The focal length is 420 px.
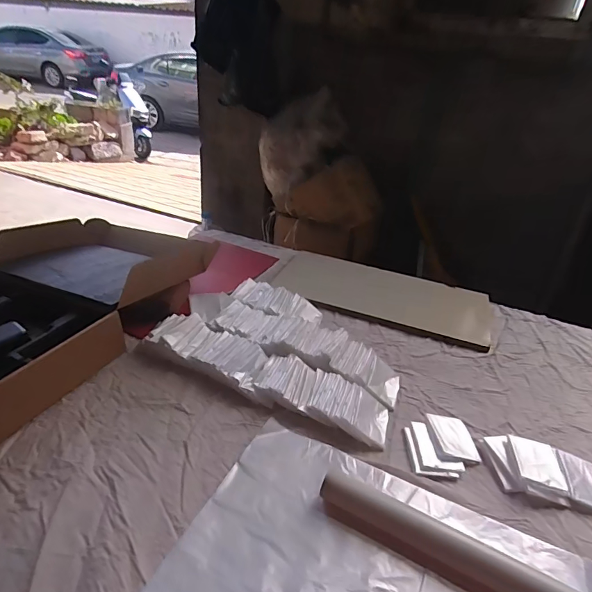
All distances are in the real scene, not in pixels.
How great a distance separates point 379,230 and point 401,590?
1518 mm

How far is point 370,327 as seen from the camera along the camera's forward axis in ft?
2.928

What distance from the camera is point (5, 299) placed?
79.0 cm

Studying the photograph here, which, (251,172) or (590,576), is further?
(251,172)

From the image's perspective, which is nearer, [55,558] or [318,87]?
[55,558]

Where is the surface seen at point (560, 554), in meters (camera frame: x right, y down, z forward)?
(0.311, 0.304, 0.496)

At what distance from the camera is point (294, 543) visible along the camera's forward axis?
0.500 m

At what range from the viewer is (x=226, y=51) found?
175.0cm

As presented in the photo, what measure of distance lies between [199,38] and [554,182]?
5.488 feet

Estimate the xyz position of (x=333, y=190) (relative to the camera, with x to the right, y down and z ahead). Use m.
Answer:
(0.151, -0.427, 1.709)

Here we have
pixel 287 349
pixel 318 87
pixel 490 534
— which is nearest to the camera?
pixel 490 534

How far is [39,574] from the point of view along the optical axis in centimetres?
45.5

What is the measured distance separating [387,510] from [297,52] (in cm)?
184.2

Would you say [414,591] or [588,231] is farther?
[588,231]

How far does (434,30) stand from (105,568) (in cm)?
209.1

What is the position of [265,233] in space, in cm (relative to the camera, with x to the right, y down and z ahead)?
(-14.4, -29.7, 200.9)

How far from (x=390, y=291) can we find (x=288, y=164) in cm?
94.8

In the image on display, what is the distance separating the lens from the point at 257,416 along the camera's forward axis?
26.07 inches

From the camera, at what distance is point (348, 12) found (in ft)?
5.781

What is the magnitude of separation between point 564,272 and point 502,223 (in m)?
0.363

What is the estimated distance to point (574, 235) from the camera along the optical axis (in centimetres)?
176.4

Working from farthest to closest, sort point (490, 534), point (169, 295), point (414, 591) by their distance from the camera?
point (169, 295)
point (490, 534)
point (414, 591)

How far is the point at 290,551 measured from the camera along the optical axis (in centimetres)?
49.1
